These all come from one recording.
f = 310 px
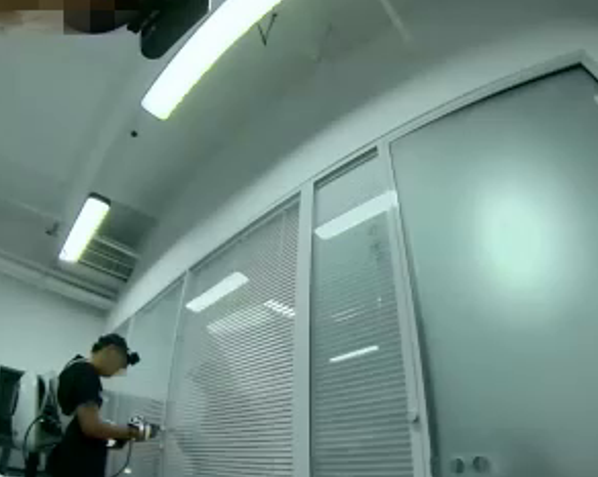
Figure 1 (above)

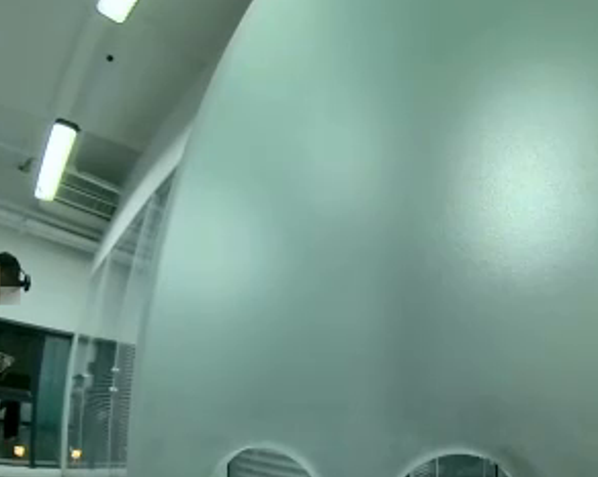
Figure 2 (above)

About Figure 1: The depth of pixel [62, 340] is 3.48 m.
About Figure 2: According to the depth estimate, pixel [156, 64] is 2.69 m from the camera.
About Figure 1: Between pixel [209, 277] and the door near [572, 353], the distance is 1.92 m.
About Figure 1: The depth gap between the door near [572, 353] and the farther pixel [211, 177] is 2.39 m.
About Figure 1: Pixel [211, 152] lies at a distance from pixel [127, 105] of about 0.89 m.
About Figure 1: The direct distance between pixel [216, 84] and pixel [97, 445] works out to 2.76 m.
